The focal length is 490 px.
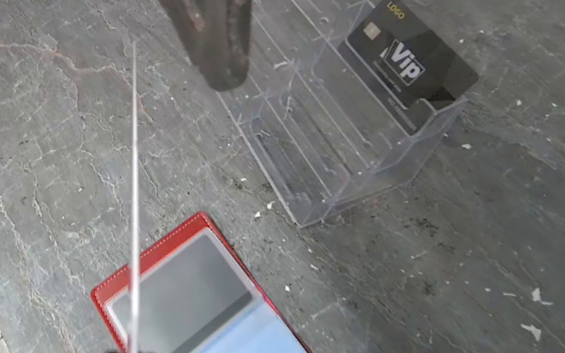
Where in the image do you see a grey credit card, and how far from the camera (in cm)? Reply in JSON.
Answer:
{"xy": [188, 299], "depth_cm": 35.4}

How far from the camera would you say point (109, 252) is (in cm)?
36.7

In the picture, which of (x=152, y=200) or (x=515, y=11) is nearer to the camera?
(x=152, y=200)

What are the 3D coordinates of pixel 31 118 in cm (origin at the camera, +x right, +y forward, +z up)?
(-22.9, 40.6, 4.7)

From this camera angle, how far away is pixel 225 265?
14.58 inches

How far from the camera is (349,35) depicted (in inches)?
15.75

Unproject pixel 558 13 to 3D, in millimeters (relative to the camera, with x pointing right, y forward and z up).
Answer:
(253, 558, 154)

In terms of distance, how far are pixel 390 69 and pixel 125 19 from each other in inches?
10.52

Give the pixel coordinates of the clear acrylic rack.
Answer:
(339, 129)

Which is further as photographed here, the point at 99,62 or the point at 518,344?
the point at 99,62

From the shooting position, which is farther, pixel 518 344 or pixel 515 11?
pixel 515 11

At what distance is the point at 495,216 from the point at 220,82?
369mm

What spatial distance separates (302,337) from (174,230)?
110 millimetres

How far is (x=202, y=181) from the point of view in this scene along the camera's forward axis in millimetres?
409

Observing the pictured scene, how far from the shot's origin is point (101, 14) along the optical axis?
18.86 inches

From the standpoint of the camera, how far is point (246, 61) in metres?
0.106

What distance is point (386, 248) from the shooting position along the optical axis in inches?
16.20

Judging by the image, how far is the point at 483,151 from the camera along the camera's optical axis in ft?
1.527

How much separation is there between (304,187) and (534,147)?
7.46 inches
